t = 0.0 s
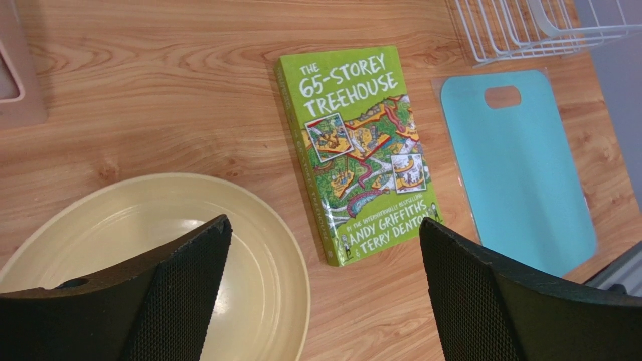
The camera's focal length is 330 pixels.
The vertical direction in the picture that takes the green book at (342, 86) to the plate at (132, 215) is down.
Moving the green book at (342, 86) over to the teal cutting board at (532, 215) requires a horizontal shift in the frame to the right.
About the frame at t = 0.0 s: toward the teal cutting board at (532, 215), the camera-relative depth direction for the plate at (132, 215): farther
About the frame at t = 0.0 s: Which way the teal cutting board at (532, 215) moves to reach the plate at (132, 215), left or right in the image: left.
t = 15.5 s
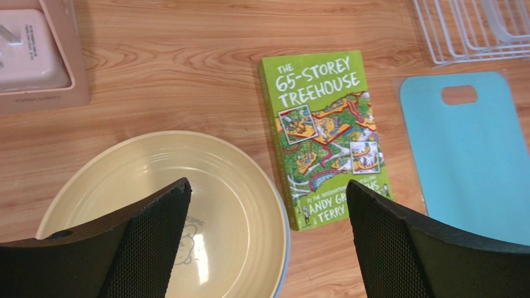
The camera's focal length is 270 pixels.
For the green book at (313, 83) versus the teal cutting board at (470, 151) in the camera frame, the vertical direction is up.
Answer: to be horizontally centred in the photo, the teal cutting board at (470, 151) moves left.
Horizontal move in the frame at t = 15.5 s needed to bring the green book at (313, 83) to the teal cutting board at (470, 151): right.
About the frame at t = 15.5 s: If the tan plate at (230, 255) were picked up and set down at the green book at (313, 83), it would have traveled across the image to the right.
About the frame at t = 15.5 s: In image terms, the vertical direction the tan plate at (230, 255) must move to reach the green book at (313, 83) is up.
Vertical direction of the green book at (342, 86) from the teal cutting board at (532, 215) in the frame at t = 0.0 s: up
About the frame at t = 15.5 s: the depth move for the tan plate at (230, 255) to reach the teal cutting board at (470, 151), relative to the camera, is farther
